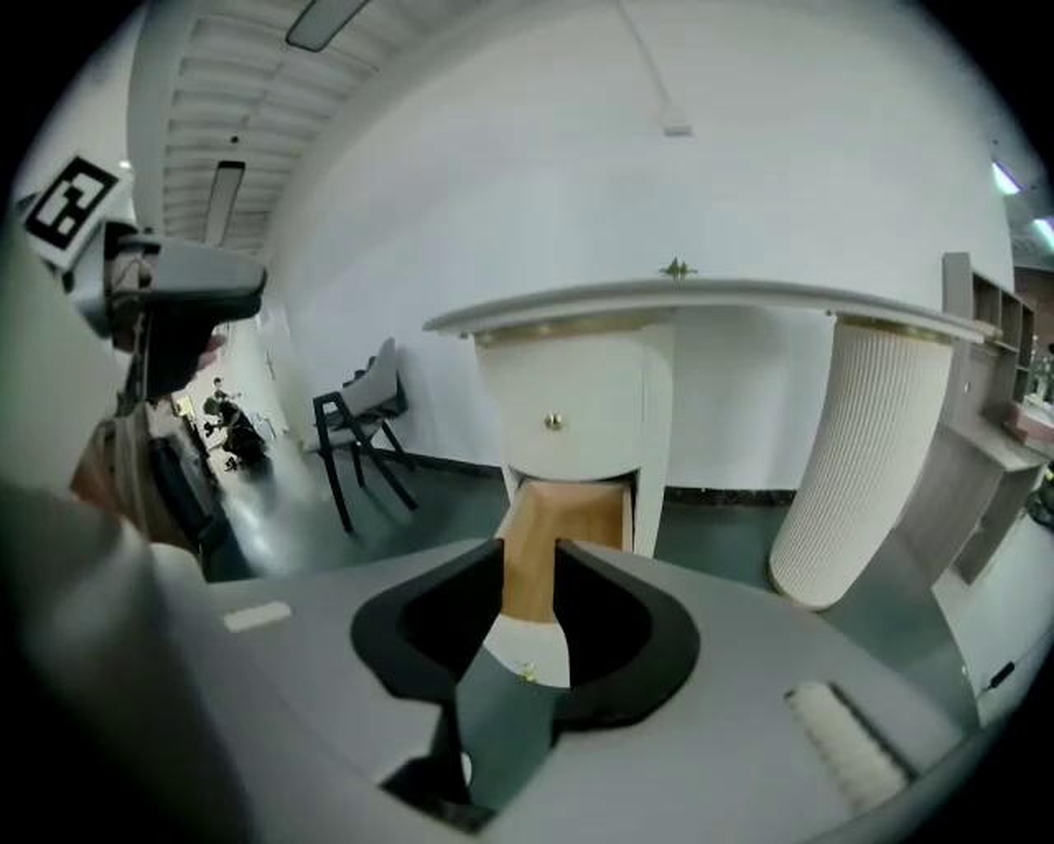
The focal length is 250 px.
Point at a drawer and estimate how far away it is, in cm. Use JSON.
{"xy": [568, 396], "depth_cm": 34.1}
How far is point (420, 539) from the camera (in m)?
0.914
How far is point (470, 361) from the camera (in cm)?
101.6
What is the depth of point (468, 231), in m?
0.786
